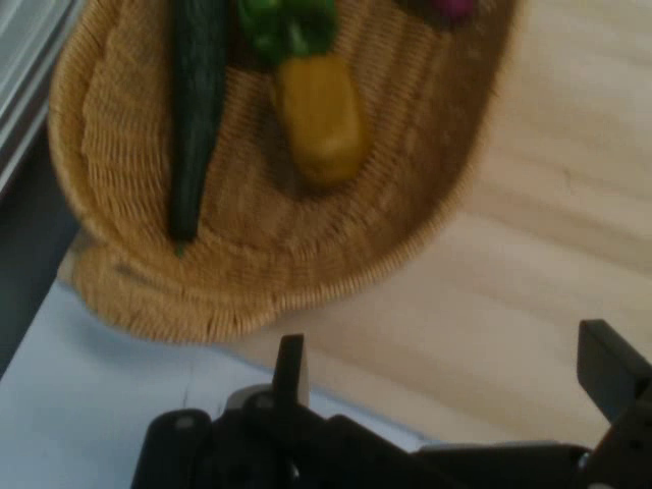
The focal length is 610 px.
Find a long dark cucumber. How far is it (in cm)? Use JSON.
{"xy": [200, 20], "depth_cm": 39.3}
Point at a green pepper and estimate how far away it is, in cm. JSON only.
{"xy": [281, 30], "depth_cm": 41.4}
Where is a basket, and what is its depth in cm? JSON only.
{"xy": [277, 249], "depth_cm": 41.5}
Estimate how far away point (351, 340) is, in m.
0.410
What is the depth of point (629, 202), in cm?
43.0
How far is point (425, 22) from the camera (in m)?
0.445
